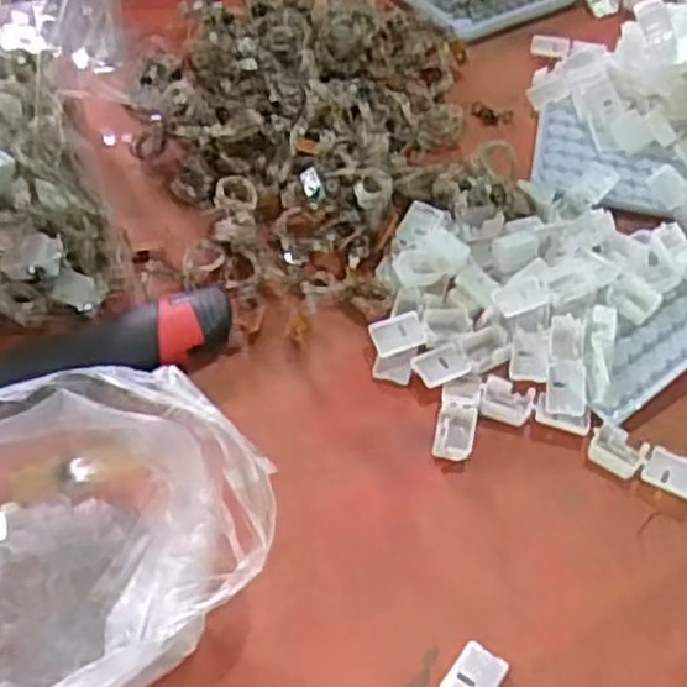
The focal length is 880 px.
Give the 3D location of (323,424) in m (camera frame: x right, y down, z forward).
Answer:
(-0.010, 0.040, 0.438)

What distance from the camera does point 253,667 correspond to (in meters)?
0.355

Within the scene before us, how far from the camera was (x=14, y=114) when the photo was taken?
1.522 ft

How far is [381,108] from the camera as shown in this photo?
1.919ft

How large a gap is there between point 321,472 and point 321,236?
0.145m

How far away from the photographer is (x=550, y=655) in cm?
36.0

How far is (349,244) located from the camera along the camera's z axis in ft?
1.630

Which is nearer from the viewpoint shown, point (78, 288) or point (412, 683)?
point (412, 683)

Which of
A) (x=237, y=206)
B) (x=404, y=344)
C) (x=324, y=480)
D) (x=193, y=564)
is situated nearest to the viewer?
(x=193, y=564)

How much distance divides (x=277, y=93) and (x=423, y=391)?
22.2 cm

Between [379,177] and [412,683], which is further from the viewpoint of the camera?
[379,177]

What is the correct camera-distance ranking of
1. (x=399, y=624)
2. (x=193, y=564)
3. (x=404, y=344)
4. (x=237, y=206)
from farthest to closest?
(x=237, y=206) → (x=404, y=344) → (x=399, y=624) → (x=193, y=564)

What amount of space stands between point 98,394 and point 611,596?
24.1 centimetres

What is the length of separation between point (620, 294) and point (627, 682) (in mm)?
206

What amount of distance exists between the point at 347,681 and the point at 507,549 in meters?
0.093

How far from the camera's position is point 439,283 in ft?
1.591

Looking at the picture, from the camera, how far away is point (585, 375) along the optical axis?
440mm

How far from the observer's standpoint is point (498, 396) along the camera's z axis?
1.447 feet

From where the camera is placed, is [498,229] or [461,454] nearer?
[461,454]

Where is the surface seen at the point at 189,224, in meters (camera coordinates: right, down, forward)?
(-0.091, -0.071, 0.535)

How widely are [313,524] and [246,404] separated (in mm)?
76

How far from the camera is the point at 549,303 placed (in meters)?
0.467

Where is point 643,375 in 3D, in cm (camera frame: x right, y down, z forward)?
(15.5, 1.6, 44.8)
